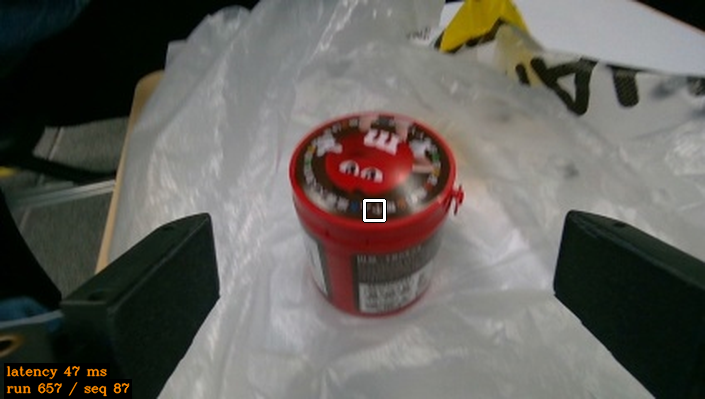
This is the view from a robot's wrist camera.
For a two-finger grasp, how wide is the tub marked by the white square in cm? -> 6.2 cm
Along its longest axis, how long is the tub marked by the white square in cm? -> 9.3 cm
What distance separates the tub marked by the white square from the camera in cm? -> 12.5 cm
